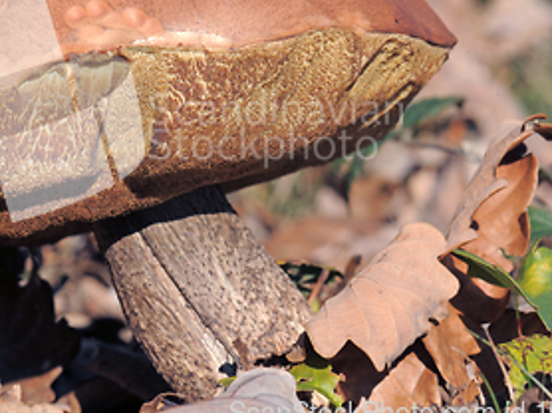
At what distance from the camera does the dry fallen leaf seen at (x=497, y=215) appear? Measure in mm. 259 millimetres
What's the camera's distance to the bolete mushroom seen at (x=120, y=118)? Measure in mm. 206 millimetres
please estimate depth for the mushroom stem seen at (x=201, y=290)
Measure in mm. 246 millimetres
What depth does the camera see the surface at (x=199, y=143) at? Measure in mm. 209 millimetres
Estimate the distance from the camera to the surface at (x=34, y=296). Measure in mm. 300 millimetres
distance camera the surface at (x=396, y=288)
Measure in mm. 230 millimetres
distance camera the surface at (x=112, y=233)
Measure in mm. 255 millimetres
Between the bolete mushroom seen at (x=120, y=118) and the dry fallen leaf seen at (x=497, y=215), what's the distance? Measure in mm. 120 millimetres
